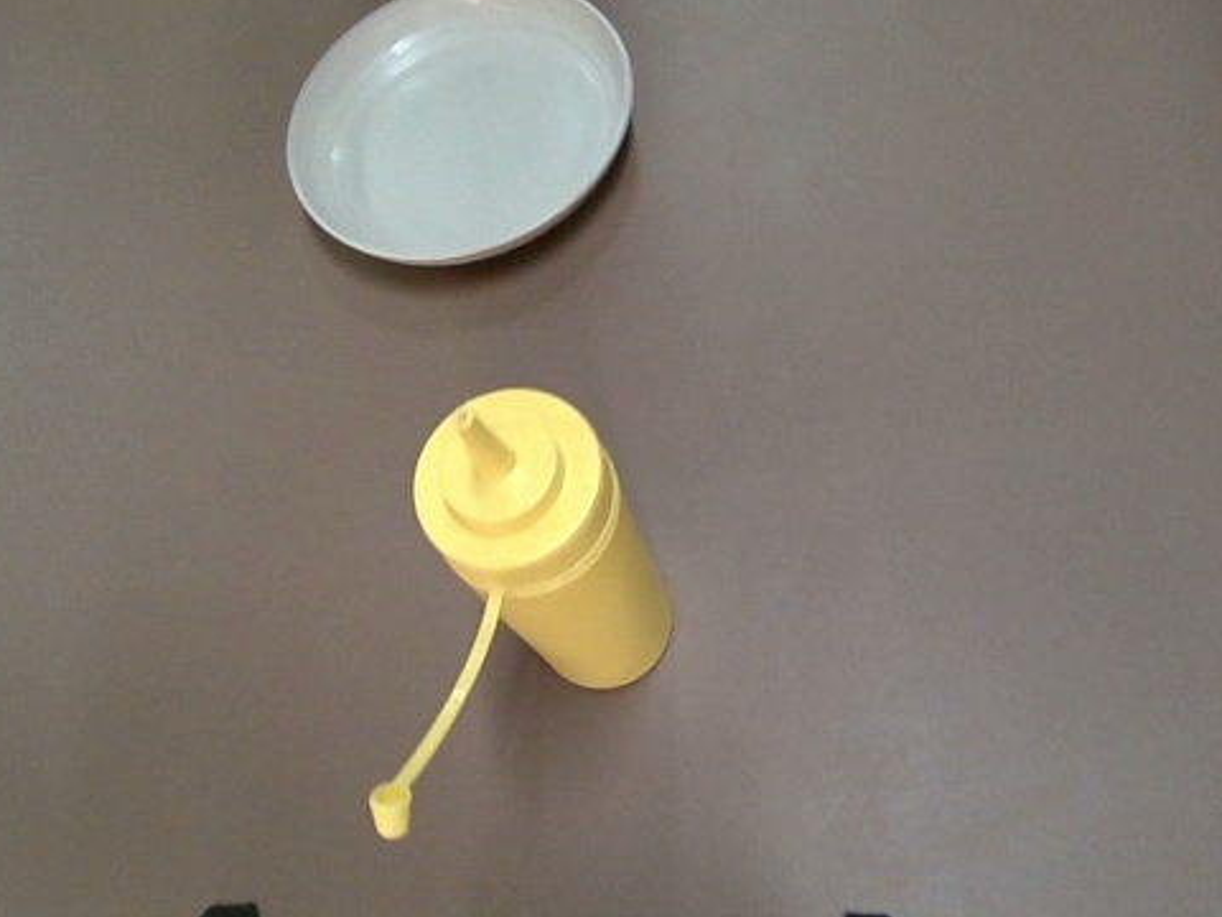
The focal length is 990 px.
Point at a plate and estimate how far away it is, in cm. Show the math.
Pixel: (462, 118)
Endpoints: (300, 200), (619, 41)
Apparent size = sqrt((619 - 300)^2 + (200 - 41)^2) = 356 px
Real size ≈ 19.8 cm
Distance from the camera = focal length * real size / apparent size = 990 * 19.8 / 356 = 55.1 cm
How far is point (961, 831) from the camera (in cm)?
39.9
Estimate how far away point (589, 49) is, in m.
0.555
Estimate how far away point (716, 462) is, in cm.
47.1
